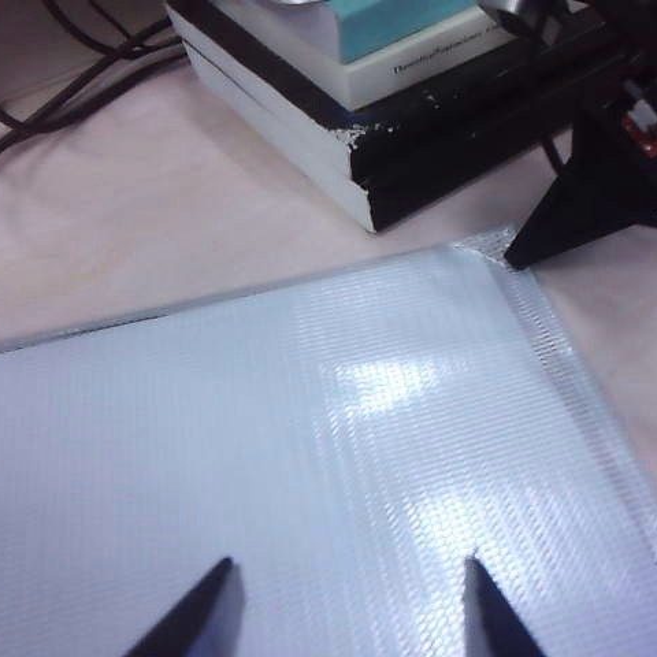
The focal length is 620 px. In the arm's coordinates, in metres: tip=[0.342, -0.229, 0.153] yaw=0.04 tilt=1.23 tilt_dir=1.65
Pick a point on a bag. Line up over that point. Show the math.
Bag: pixel (304, 426)
Going straight down, the gripper lands: below the picture
Error right in the picture: about -0.049 m
Error up in the picture: about 0.104 m
Picture right, in the arm's axes = (cos(yaw), sin(yaw)) = (cos(0.04), sin(0.04)) = (0.999, 0.040)
Picture up, in the arm's axes = (-sin(yaw), cos(yaw)) = (-0.040, 0.999)
Move = error right * picture right + error up * picture up = -0.049 * (0.999, 0.040) + 0.104 * (-0.040, 0.999) = (-0.053, 0.102) m
New position = tip + move = (0.342, -0.229) + (-0.053, 0.102) = (0.289, -0.127) m
Length of the move = sqrt((-0.053)^2 + 0.102^2) = 0.115 m
Already lined up (within 0.02 m)? 0.115 >= 0.02, so no
